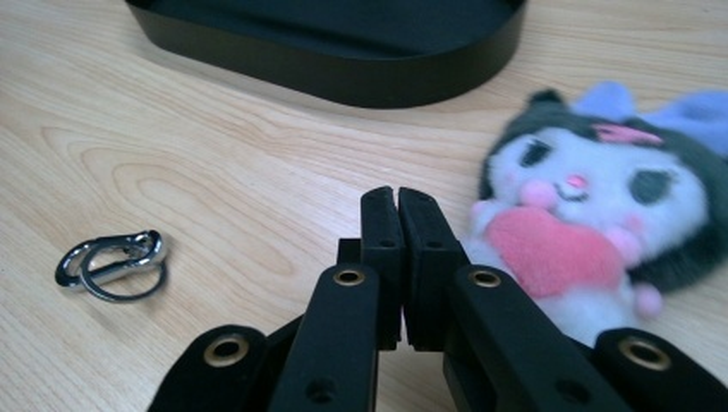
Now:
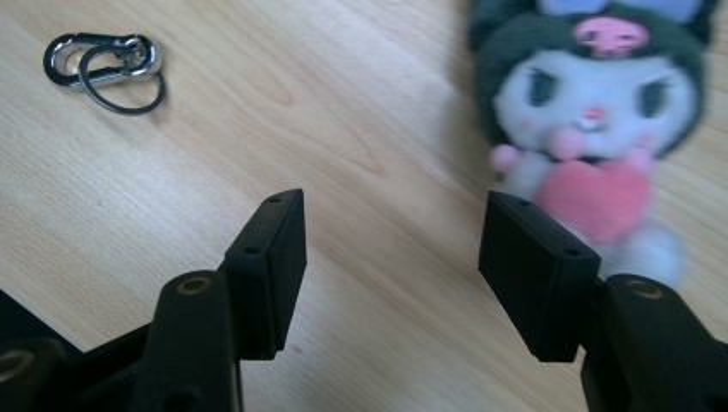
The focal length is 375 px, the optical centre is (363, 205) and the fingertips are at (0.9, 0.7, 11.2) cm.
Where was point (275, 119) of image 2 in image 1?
[275, 291]
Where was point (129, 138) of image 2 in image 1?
[119, 332]
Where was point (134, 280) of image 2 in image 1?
out of view
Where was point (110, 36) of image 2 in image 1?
[123, 236]
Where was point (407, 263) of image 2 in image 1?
out of view
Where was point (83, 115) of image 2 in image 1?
[78, 315]
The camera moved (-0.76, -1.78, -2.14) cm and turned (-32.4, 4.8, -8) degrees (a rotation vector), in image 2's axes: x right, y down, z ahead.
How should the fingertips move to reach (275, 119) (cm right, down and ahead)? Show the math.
In image 1: (275, 291)
Lens distortion: small
Without the rotation = (275, 291) rotated by (32.4, -4.8, 8) degrees = (240, 55)
Parallax in y = 55 - 119 = -64 px
Pixels from centre = 55 - 205 = -150 px
Depth = (focal length * move down - pixels from centre * move ahead) / parallax = (375 * (-1.78) - (-150) * (-2.14)) / (-64) = (-667.5 - 321) / (-64) = -988.5 / (-64) = 15.4 cm
Right of the camera = (x - centre x) * depth / focal length = (275 - 363) * 15.4 / 375 = -3.6 cm
Down from the camera = (y - centre y) * depth / focal length = (119 - 205) * 15.4 / 375 = -3.5 cm
From the fingertips = (right, down, depth) - fingertips = (-3.6, -3.5, 15.4) - (0.9, 0.7, 11.2) = (-4.5, -4.2, 4.2) cm
Is that point where the fingertips would close? no
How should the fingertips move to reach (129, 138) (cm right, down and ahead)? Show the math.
In image 1: (119, 332)
Lens distortion: small
Without the rotation = (119, 332) rotated by (32.4, -4.8, 8) degrees = (71, 75)
Parallax in y = 75 - 138 = -63 px
Pixels from centre = 75 - 205 = -130 px
Depth = (focal length * move down - pixels from centre * move ahead) / parallax = (375 * (-1.78) - (-130) * (-2.14)) / (-63) = (-667.5 - 278.2) / (-63) = -945.7 / (-63) = 15.0 cm
Right of the camera = (x - centre x) * depth / focal length = (129 - 363) * 15.0 / 375 = -9.4 cm
Down from the camera = (y - centre y) * depth / focal length = (138 - 205) * 15.0 / 375 = -2.7 cm
From the fingertips = (right, down, depth) - fingertips = (-9.4, -2.7, 15.0) - (0.9, 0.7, 11.2) = (-10.3, -3.4, 3.8) cm
Is that point where the fingertips would close? no
